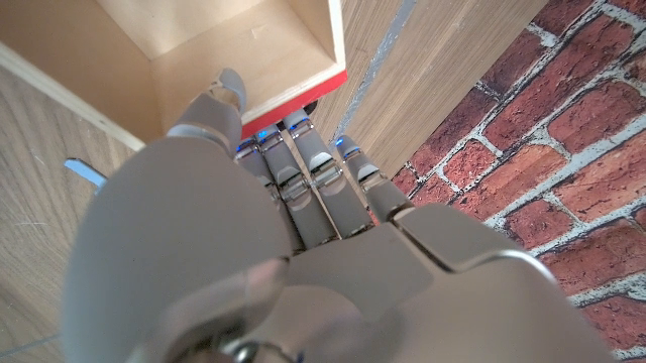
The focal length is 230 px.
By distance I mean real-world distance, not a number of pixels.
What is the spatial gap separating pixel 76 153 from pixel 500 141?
57.1 centimetres

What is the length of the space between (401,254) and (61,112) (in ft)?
0.812

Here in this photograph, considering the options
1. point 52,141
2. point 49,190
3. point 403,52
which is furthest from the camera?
point 403,52

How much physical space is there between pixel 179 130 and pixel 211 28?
4.68 inches

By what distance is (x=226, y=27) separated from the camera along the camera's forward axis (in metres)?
0.156

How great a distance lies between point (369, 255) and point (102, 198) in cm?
6.9

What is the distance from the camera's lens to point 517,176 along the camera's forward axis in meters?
0.388

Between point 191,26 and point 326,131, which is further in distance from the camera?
point 326,131

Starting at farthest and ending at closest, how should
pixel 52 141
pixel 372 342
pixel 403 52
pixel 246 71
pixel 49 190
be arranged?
pixel 403 52 > pixel 49 190 > pixel 52 141 > pixel 246 71 > pixel 372 342

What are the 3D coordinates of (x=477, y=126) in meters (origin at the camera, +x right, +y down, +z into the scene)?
(0.300, -0.104, 0.424)

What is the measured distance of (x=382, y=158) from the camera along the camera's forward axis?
0.467m

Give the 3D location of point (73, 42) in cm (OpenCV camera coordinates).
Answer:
(-11.7, -6.3, 10.8)

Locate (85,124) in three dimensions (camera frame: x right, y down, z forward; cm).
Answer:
(-18.6, -4.6, 18.1)

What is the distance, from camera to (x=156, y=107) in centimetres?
14.4

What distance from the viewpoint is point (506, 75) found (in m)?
0.382

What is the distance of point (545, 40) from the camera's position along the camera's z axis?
34.2cm

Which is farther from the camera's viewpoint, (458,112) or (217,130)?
(458,112)

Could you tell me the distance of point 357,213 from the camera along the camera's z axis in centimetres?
11.2

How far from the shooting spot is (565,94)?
1.090 ft

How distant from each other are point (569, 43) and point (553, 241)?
0.889ft

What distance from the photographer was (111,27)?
0.135 metres

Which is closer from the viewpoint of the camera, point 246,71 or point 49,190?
point 246,71

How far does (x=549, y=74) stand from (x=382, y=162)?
10.91 inches
